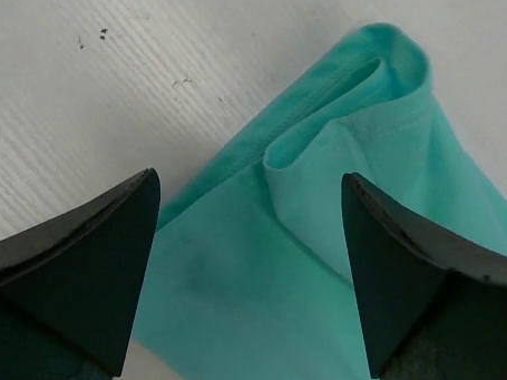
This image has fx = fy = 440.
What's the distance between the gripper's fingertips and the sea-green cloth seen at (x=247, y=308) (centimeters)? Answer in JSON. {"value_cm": 10}
